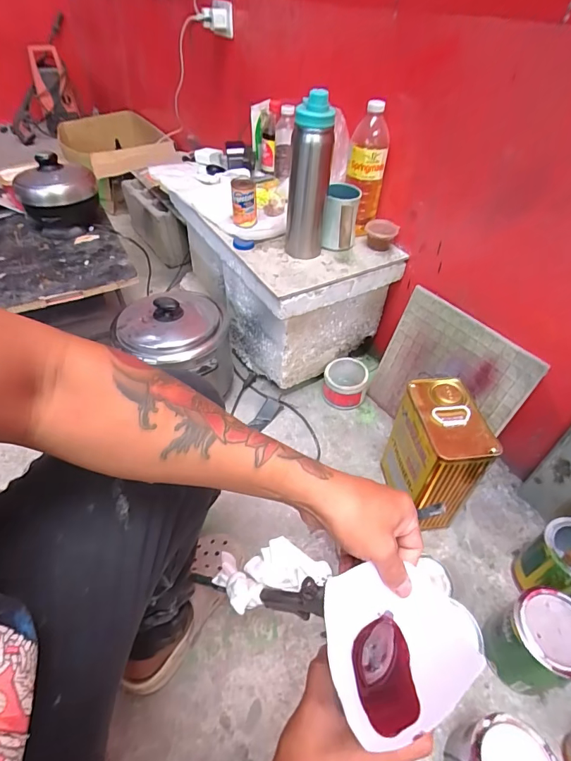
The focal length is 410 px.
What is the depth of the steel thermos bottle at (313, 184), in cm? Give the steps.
Edge pixels: (316, 88), (304, 260)
True span ≈ 32.7 cm
Span in the image = √((316 - 304)² + (260 - 88)²) = 172 px
Distance from the camera = focal length · true span / span in the image = 410 · 32.7 / 172 = 77.9 cm
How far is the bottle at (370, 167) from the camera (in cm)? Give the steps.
Edge pixels: (376, 99), (357, 236)
True span ≈ 29.4 cm
Span in the image = √((376 - 357)² + (236 - 99)²) = 138 px
Distance from the camera = focal length · true span / span in the image = 410 · 29.4 / 138 = 87.3 cm
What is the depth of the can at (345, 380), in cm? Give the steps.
Edge pixels: (345, 357), (345, 409)
True span ≈ 13.1 cm
Span in the image = 409 - 357 = 52 px
Distance from the camera = focal length · true span / span in the image = 410 · 13.1 / 52 = 103.3 cm
